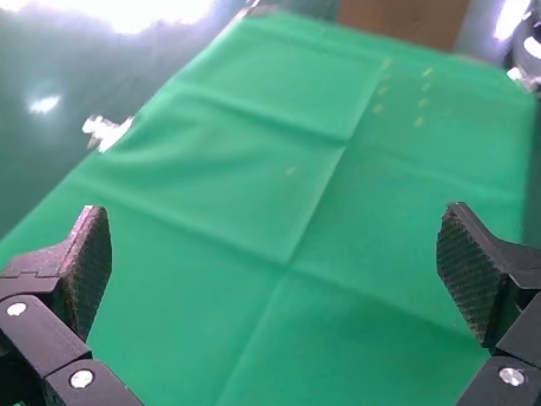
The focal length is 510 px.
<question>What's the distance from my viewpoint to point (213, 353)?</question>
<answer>539 mm</answer>
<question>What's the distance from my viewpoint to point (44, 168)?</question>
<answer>678 mm</answer>
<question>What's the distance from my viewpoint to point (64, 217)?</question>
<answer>623 mm</answer>
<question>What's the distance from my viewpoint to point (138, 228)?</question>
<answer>628 mm</answer>
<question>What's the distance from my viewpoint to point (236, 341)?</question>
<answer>553 mm</answer>
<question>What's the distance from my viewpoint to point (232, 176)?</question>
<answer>723 mm</answer>
